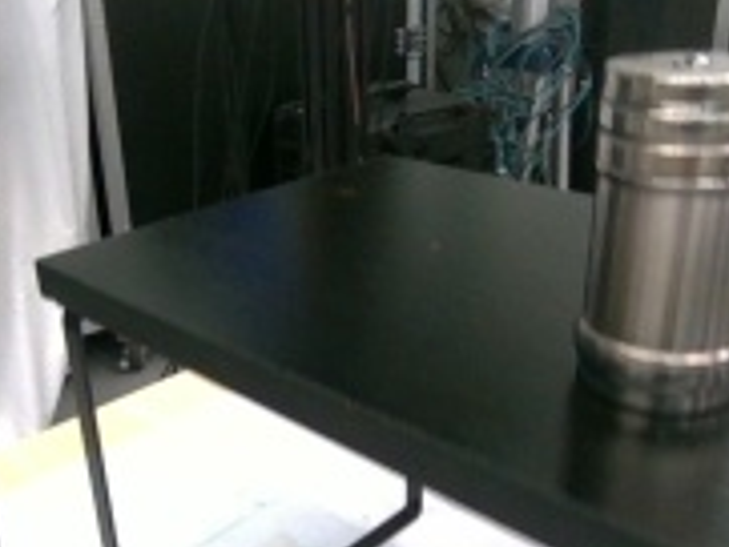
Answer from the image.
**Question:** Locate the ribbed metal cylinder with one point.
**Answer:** (686, 231)

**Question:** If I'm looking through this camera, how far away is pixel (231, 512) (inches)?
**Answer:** From the lens, pixel (231, 512) is about 20.6 in away.

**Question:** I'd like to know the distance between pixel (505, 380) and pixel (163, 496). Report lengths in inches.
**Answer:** The Euclidean distance from pixel (505, 380) to pixel (163, 496) measures 14.6 in.

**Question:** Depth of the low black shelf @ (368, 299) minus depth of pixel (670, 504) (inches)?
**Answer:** Relative to pixel (670, 504), the low black shelf @ (368, 299) is further back by 4.0 in.

